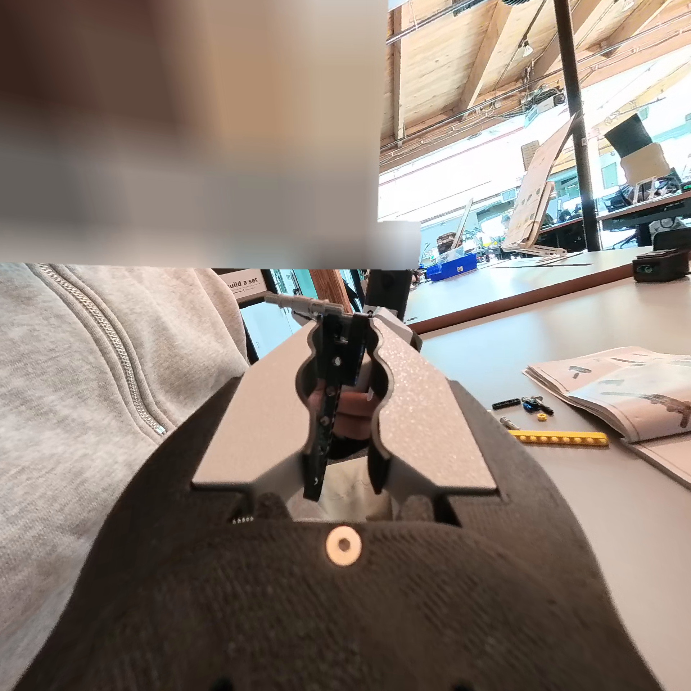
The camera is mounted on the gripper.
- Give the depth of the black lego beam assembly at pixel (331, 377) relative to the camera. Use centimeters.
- 15.2 cm
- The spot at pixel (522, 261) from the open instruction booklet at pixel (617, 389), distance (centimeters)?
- 143.3 cm
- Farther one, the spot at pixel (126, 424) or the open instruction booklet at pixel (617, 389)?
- the open instruction booklet at pixel (617, 389)
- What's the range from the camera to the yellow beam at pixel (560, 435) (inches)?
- 10.0 in
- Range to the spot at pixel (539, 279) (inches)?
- 34.1 in
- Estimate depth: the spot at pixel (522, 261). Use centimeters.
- 146.9 cm
